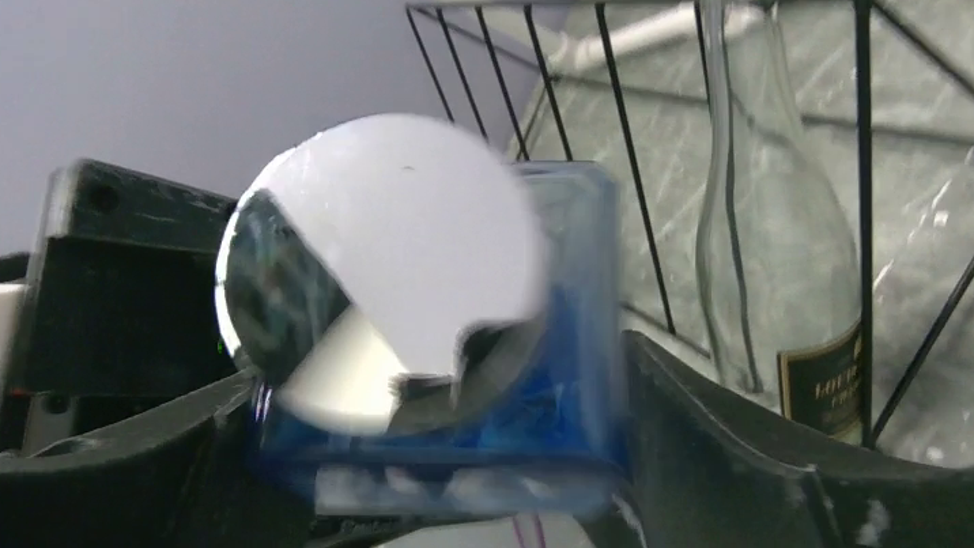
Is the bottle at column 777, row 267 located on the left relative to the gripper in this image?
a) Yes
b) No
b
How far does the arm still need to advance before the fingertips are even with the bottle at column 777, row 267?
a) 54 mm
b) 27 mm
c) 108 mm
c
